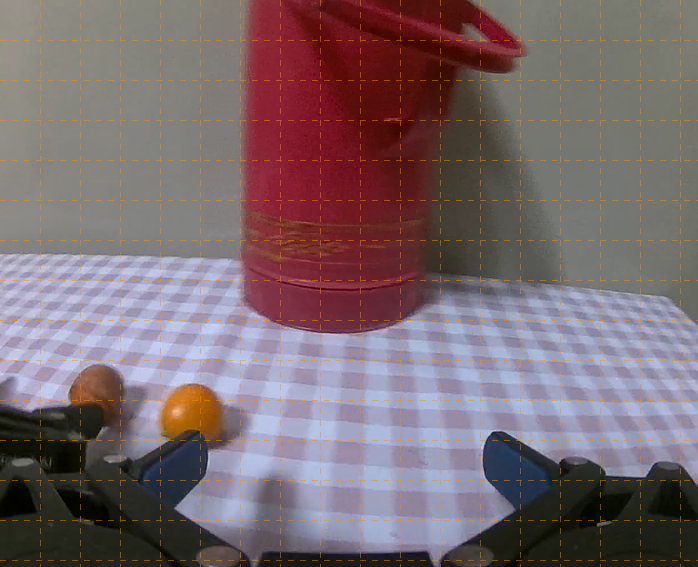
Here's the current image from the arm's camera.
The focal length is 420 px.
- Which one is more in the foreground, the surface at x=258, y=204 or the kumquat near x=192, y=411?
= kumquat near x=192, y=411
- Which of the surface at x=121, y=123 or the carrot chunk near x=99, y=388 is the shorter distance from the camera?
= carrot chunk near x=99, y=388
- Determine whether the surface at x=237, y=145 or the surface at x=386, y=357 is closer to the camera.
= surface at x=386, y=357
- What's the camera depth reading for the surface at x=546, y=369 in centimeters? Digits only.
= 27.7
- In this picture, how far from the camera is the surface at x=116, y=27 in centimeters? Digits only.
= 35.5
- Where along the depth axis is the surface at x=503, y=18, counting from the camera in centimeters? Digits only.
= 33.9
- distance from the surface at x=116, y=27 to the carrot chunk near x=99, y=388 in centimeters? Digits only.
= 39.4
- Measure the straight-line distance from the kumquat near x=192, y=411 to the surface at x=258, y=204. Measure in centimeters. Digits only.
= 16.2
